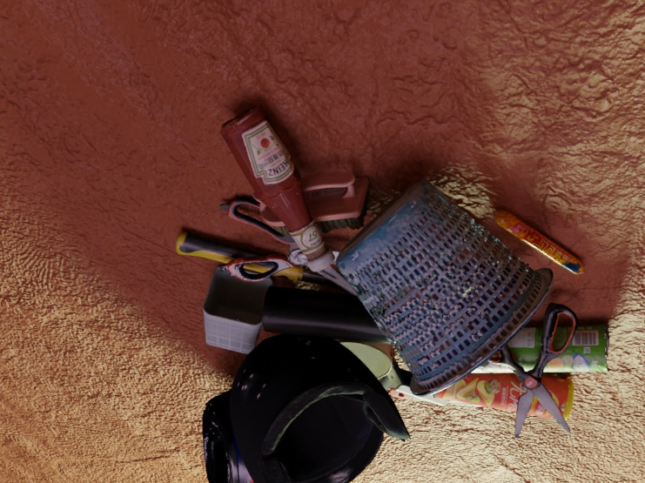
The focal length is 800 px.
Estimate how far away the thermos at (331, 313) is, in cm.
112.8
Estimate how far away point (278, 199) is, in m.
0.921
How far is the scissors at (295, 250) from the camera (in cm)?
109.5
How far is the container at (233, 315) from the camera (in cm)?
122.0
